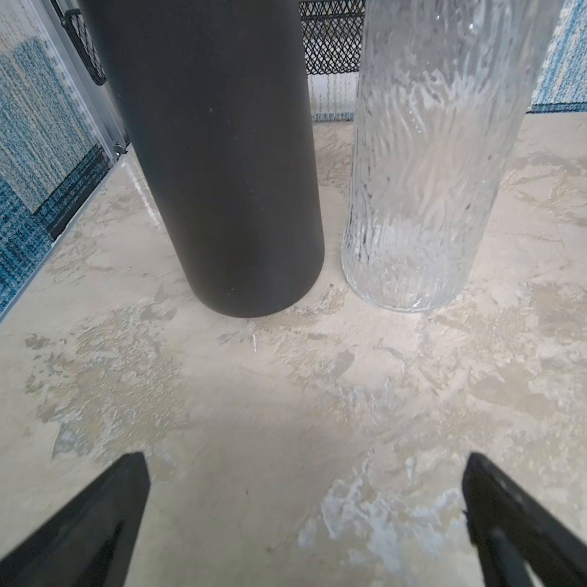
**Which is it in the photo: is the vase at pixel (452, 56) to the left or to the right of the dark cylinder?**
right

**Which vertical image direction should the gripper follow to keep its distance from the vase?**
down

